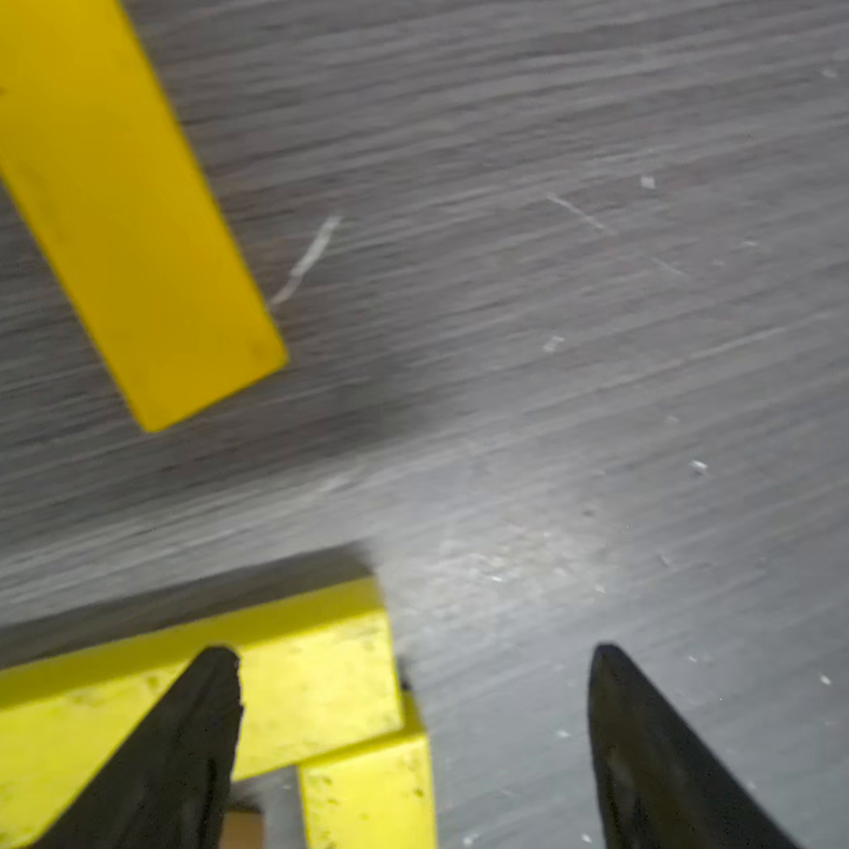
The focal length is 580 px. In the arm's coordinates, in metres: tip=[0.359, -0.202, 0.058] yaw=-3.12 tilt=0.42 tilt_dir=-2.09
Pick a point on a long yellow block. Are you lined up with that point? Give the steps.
Long yellow block: pixel (369, 795)
Spot straight below the gripper: (365, 589)
Error right in the picture: about 0.000 m
Error up in the picture: about -0.043 m
Picture right, in the arm's axes = (cos(yaw), sin(yaw)) = (cos(-3.12), sin(-3.12)) = (-1.000, -0.022)
Picture up, in the arm's axes = (-sin(yaw), cos(yaw)) = (0.022, -1.000)
Move = error right * picture right + error up * picture up = 0.000 * (-1.000, -0.022) + (-0.043) * (0.022, -1.000) = (-0.001, 0.043) m
Target = tip + move = (0.359, -0.202) + (-0.001, 0.043) = (0.358, -0.159) m
Length of the move = sqrt((-0.001)^2 + 0.043^2) = 0.043 m
Lined up (within 0.02 m)? 0.043 >= 0.02, so no
